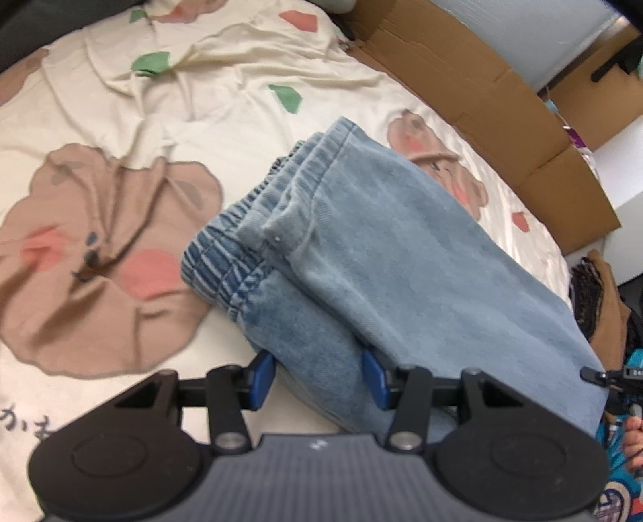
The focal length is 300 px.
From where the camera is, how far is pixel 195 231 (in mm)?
199

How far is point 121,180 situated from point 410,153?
35.0cm

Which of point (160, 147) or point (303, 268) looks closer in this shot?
point (303, 268)

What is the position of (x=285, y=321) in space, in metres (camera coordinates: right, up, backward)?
(-0.016, -0.019, -0.142)

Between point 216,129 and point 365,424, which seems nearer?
point 365,424

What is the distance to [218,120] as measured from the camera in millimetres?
250

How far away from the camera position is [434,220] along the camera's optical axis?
0.201 meters

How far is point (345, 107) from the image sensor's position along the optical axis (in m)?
0.351

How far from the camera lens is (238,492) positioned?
4.6 cm

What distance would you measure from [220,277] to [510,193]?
0.632 metres

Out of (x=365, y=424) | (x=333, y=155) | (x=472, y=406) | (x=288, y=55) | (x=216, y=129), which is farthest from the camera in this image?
(x=288, y=55)

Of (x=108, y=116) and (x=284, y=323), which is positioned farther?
(x=108, y=116)

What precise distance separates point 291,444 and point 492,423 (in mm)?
53

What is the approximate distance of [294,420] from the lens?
6.81 inches

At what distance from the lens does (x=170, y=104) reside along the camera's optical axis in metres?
0.230

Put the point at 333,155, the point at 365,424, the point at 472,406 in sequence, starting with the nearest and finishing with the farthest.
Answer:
the point at 472,406 → the point at 365,424 → the point at 333,155

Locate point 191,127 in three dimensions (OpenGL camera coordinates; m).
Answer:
(-0.119, 0.146, -0.233)

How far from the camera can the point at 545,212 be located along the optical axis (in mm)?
520

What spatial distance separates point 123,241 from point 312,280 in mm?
133

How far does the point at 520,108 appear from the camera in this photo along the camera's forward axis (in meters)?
0.433

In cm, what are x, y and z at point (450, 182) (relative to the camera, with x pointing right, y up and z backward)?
(19.9, 15.1, -39.5)

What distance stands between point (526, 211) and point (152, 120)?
693mm

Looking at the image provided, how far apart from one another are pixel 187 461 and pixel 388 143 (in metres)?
0.400
